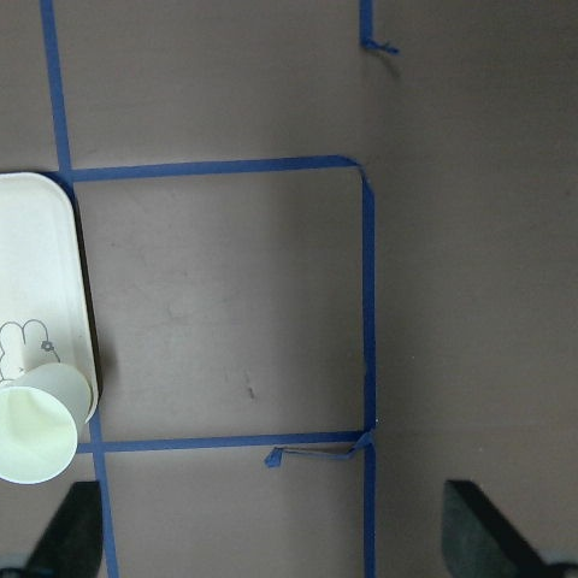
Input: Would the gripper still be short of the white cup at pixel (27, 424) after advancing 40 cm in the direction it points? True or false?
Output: false
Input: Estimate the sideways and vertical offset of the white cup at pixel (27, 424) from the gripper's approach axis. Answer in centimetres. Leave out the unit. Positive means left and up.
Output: [19.1, -9.1]
